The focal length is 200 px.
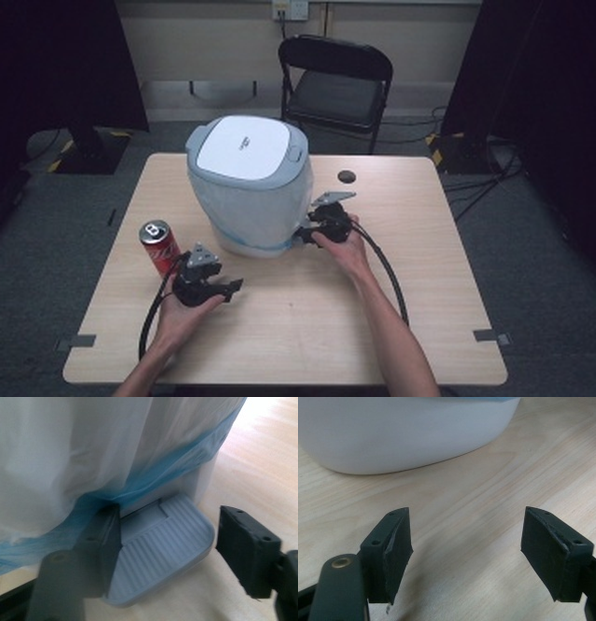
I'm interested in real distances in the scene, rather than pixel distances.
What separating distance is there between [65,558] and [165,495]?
0.073m

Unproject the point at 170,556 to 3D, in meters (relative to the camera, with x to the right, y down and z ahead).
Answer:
(0.010, 0.022, 0.096)

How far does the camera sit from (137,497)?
0.101 meters

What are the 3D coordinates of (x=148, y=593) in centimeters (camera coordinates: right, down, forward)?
(0.0, 3.7, 8.9)

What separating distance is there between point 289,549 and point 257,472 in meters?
0.069

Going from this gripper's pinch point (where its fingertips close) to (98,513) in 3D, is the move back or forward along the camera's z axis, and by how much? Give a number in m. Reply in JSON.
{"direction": "back", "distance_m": 0.023}

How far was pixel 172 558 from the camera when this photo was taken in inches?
3.74

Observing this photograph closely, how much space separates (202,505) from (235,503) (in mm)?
25

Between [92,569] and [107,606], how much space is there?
1.93 inches

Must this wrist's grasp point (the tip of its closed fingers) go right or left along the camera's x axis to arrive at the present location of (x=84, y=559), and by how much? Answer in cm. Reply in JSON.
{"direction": "left", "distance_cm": 3.3}

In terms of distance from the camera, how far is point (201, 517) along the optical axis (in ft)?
0.367

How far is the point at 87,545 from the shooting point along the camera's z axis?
2.73 inches

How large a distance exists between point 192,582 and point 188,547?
36 mm

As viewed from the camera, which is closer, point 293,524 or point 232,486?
point 293,524

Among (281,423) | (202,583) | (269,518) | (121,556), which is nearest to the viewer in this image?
(121,556)

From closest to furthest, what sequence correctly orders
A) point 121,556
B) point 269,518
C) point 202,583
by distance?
point 121,556, point 202,583, point 269,518

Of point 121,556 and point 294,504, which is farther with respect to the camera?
point 294,504

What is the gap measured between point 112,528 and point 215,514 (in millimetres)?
88

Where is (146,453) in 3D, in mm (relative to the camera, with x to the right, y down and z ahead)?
(-1, -26, 97)

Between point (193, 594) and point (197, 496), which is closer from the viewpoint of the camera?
point (193, 594)

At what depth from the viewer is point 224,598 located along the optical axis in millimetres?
115

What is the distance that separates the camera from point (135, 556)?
0.098 m

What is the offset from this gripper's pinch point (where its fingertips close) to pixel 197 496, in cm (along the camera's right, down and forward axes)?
(2.6, -1.6, 4.0)

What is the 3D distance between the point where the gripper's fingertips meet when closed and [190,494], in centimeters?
3.5

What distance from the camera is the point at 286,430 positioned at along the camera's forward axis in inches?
7.68

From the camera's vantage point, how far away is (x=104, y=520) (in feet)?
0.274

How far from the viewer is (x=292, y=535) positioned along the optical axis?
0.133 metres
